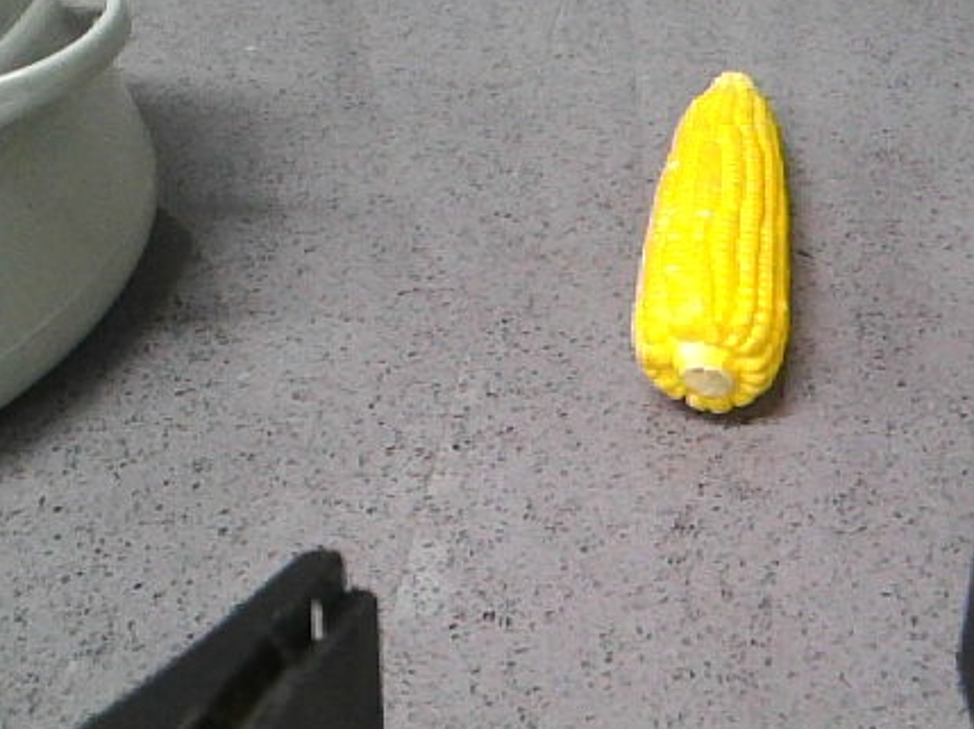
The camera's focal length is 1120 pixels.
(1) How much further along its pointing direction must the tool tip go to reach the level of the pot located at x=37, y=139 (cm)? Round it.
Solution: 25 centimeters
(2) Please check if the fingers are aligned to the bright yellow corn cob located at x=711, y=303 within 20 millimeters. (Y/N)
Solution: N
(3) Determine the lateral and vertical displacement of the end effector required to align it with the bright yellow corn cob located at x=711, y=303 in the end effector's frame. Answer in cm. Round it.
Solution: right: 2 centimeters; down: 5 centimeters
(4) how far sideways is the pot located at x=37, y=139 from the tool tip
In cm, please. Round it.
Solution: left: 20 centimeters
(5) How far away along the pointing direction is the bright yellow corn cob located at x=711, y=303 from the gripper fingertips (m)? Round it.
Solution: 0.23 meters
